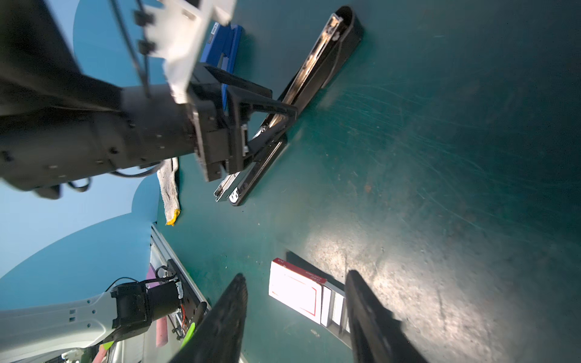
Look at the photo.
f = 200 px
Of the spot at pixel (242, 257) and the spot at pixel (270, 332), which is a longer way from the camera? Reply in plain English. The spot at pixel (242, 257) is further.
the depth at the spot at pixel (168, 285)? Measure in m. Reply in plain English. Maybe 0.462 metres.
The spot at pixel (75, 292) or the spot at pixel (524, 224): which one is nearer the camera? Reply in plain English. It looks like the spot at pixel (524, 224) is nearer.
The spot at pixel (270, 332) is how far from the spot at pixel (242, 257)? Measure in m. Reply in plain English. It's about 0.102 metres.
